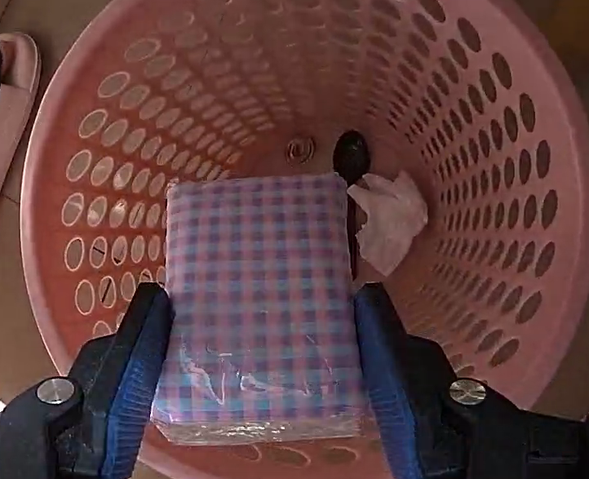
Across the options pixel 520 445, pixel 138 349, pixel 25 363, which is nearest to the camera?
pixel 520 445

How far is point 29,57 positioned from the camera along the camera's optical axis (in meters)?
0.411

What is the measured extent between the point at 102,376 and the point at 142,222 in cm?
21.0

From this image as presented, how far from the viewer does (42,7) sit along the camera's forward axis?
43.5 cm

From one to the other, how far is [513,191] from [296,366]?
16.9cm

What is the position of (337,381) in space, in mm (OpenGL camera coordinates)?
(10, -33, -114)

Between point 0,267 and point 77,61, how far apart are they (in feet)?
1.135

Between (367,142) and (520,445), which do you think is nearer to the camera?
(520,445)

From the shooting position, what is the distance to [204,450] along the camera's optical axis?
0.207 metres

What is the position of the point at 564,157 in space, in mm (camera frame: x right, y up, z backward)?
(110, 29, -180)

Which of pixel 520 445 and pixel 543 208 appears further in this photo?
pixel 543 208

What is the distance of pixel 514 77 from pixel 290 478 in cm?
19.5

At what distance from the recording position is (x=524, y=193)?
0.221 metres

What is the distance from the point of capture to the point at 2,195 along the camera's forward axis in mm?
447

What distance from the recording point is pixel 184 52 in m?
0.241

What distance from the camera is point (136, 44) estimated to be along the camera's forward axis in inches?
8.36

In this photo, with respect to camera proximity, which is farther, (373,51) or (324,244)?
(373,51)

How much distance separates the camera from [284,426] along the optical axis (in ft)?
0.377

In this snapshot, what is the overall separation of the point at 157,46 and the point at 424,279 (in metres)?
0.255

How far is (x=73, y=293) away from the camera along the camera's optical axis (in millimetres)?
218

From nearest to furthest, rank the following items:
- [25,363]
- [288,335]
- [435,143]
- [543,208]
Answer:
[288,335], [543,208], [435,143], [25,363]

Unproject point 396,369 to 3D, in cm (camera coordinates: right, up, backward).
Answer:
(1.9, -2.5, -9.2)

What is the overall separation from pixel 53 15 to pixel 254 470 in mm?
461
